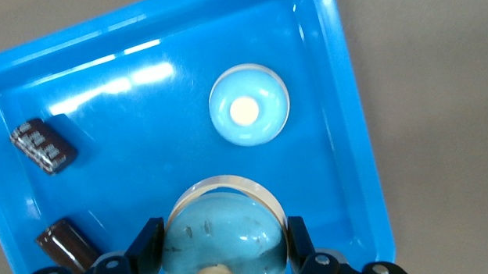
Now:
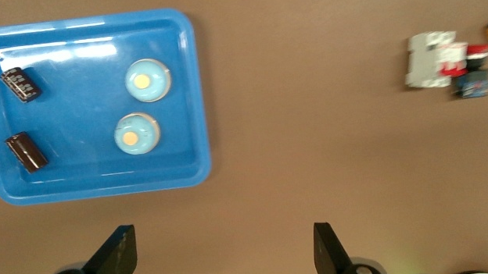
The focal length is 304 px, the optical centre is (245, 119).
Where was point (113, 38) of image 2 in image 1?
[179, 36]
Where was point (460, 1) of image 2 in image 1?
out of view
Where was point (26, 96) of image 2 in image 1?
[52, 165]
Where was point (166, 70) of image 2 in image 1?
[284, 79]
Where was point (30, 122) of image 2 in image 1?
[69, 200]
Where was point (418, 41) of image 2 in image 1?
out of view
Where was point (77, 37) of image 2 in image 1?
[117, 48]
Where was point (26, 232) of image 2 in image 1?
out of view
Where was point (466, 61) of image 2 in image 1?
out of view
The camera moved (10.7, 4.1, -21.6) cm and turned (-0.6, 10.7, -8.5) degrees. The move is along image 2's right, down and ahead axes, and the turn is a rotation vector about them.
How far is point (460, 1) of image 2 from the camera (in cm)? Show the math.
Same point in image 1: out of view, so can't triangulate
Depth ≈ 45.5 cm
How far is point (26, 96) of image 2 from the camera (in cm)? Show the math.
Same point in image 1: (52, 165)
Lens distortion: small
Without the rotation = (52, 165) rotated by (0.6, -10.7, 8.5) degrees = (-45, 131)
Disparity in x = -45 - 26 = -71 px
Pixels from centre = -45 - 245 = -290 px
Depth = (focal length * move right - pixels from centre * move ahead) / disparity = (304 * 10.7 - (-290) * (-21.6)) / (-71) = (3252.8 - 6264) / (-71) = -3011.2 / (-71) = 42.4 cm
